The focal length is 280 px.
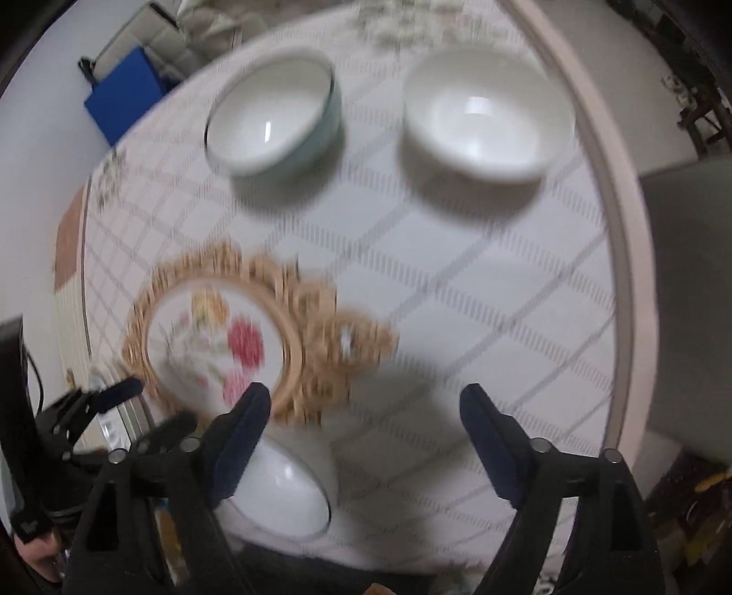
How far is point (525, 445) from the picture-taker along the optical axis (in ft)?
0.214

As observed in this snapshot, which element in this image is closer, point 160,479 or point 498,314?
point 160,479

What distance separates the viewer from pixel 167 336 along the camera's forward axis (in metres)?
0.248

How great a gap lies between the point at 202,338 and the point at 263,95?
222mm

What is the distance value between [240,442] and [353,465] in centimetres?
15.7

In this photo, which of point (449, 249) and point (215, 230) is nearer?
point (449, 249)

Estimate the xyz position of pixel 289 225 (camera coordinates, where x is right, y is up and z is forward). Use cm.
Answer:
(-6.1, 6.5, 20.2)

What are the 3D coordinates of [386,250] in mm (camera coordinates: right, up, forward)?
(13, 40, 186)

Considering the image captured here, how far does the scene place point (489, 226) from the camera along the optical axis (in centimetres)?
16.8

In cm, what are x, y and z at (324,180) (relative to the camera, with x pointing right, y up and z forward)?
(-3.3, 9.8, 19.4)

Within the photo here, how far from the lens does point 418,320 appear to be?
184 mm

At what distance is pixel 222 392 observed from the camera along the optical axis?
0.760ft

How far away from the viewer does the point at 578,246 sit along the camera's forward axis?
15.2 cm

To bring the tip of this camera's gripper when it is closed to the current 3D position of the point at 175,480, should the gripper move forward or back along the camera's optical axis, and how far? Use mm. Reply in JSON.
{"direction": "back", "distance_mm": 80}

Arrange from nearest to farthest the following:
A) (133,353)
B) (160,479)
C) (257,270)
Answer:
(160,479), (257,270), (133,353)

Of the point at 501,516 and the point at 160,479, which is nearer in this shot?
the point at 160,479

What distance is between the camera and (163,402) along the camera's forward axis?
0.858ft

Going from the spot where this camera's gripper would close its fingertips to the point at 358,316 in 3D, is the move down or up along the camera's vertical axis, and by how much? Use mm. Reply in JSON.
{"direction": "up", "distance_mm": 31}

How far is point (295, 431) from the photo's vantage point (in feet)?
0.704

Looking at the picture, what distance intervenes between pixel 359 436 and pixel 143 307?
0.292 m

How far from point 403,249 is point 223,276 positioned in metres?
0.157

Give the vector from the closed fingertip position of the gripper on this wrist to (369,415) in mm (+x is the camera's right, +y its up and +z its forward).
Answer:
(1, -43, 68)

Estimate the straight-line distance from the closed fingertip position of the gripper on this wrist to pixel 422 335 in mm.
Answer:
68

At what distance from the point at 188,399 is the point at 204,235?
17.6 centimetres

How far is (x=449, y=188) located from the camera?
0.173m

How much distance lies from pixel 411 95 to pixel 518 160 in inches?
3.81

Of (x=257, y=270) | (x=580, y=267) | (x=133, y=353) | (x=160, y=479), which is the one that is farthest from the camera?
(x=133, y=353)
